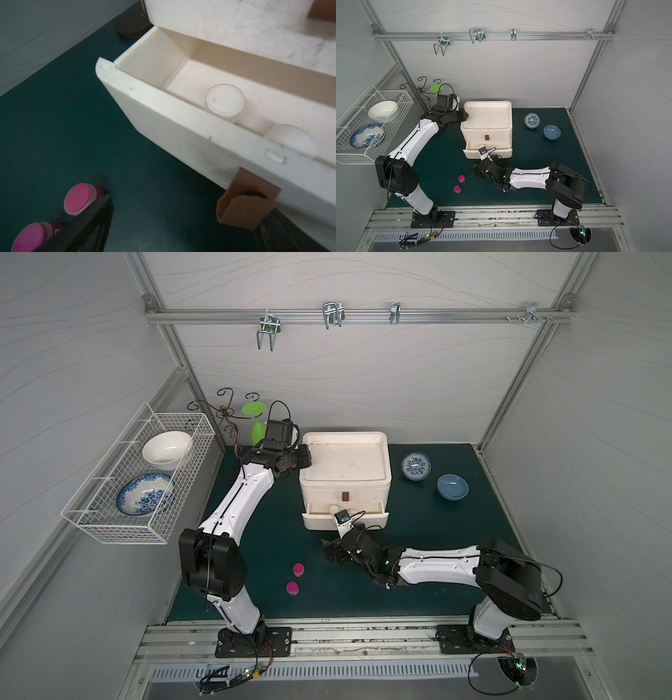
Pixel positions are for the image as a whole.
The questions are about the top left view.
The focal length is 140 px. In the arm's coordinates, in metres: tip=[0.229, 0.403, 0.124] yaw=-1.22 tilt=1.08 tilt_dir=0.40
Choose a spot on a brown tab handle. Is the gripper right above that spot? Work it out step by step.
Brown tab handle: pixel (247, 202)
Where the gripper would land: (183, 218)
Error right in the picture ~ 0.039 m
Error up in the picture ~ -0.002 m
Picture right, in the arm's axes = (cos(yaw), sin(yaw)) = (cos(-1.22), sin(-1.22)) = (0.344, -0.939)
Picture up, in the arm's axes = (-sin(yaw), cos(yaw)) = (0.939, 0.344)
Move = error right * picture right + error up * picture up = 0.039 * (0.344, -0.939) + (-0.002) * (0.939, 0.344) = (0.012, -0.037) m
Target = tip + move = (0.229, 0.403) + (0.012, -0.037) = (0.241, 0.366) m
Distance to move = sqrt(0.012**2 + (-0.037)**2) = 0.039 m
Lined up (within 0.02 m)? 0.039 >= 0.02, so no
